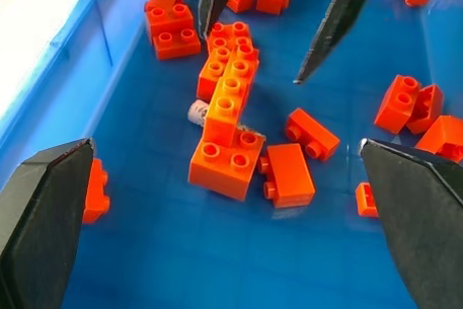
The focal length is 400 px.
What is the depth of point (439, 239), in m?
0.069
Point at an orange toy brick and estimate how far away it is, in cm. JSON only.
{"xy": [449, 139], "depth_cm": 19.8}
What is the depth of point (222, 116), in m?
0.187
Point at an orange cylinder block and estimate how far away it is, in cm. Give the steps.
Position in the image: (289, 186)
Edges: (280, 145), (292, 206)
Apparent span = sqrt((292 - 280)^2 + (206 - 145)^2) = 62 px
Actual span ≈ 3.2 cm
Depth = focal length * actual span / apparent span = 400 * 3.2 / 62 = 20.6 cm
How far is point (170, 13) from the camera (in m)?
0.267
